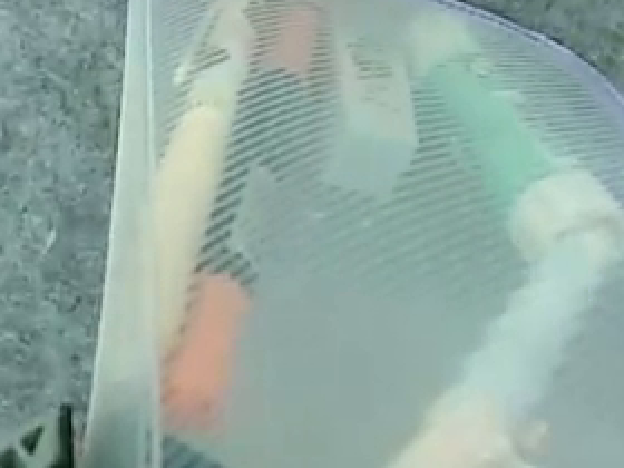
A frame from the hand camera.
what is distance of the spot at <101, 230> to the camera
9.7 inches.
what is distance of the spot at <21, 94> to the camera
9.3 inches.
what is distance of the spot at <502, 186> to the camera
10.4 inches.
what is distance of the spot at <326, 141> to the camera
9.6 inches.
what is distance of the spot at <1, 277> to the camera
9.4 inches.
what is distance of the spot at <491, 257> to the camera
10.3 inches.
